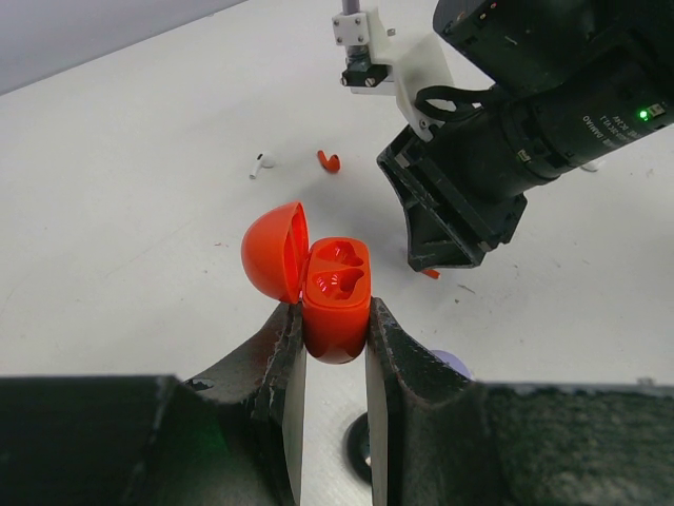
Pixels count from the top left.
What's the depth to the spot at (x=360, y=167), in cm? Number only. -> 41.9
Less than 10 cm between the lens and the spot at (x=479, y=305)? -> No.
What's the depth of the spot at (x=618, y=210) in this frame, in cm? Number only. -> 42.7
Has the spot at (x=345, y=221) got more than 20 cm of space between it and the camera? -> Yes.
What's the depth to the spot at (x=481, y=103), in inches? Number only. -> 9.2
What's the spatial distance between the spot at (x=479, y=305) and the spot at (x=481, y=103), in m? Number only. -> 0.178
